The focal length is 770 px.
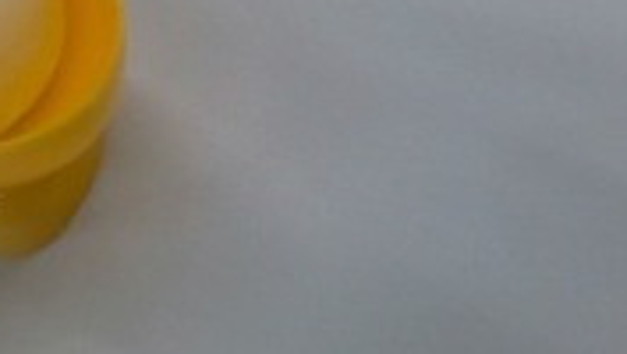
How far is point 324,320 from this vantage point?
169mm

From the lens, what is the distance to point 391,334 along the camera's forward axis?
0.168m

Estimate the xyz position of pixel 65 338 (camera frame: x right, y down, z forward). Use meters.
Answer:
(-0.056, 0.036, 0.169)

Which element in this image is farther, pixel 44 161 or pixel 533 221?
pixel 533 221

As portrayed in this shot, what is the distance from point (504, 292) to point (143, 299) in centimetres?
8.0

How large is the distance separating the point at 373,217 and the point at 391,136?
0.075 ft

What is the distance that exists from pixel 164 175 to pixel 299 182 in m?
0.034

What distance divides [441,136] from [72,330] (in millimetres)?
99

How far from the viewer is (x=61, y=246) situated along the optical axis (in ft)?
0.593

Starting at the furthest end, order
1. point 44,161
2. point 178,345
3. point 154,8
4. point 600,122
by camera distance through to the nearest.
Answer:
point 154,8, point 600,122, point 178,345, point 44,161

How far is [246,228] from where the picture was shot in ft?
0.595

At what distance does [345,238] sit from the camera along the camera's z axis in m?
0.179

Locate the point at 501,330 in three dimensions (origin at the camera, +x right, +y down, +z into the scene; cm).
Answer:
(3.9, 3.3, 16.7)

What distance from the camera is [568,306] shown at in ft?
0.556

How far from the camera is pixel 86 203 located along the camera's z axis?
18.6cm

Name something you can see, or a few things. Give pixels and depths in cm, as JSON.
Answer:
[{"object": "bowl", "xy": [51, 136], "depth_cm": 14.2}]

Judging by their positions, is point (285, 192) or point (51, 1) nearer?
point (51, 1)

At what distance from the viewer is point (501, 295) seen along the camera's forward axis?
171mm
